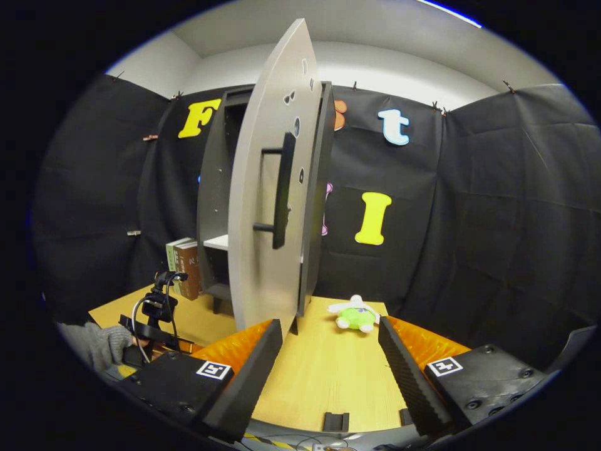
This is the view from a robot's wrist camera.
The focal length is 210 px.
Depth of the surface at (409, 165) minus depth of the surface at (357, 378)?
50.3 cm.

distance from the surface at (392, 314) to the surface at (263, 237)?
118.5 cm.

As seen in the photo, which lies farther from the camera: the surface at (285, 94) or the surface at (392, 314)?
The surface at (392, 314).

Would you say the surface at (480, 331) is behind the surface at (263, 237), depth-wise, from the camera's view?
Yes.

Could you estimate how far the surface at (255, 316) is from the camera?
23.7 cm.

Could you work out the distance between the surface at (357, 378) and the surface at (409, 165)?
107.0 cm.

